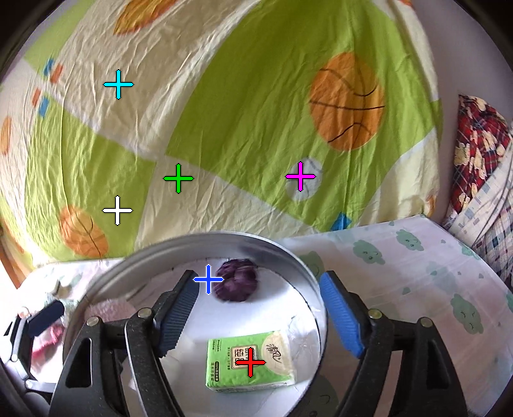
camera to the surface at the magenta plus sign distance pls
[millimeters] 293 mm
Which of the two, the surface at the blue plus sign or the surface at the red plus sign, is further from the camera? the surface at the blue plus sign
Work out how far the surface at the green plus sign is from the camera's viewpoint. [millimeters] 284 mm
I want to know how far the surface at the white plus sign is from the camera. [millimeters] 283 mm
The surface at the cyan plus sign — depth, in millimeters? 181 mm
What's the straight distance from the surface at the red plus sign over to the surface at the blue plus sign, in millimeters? 147 mm
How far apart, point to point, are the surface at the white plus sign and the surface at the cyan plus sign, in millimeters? 212 mm
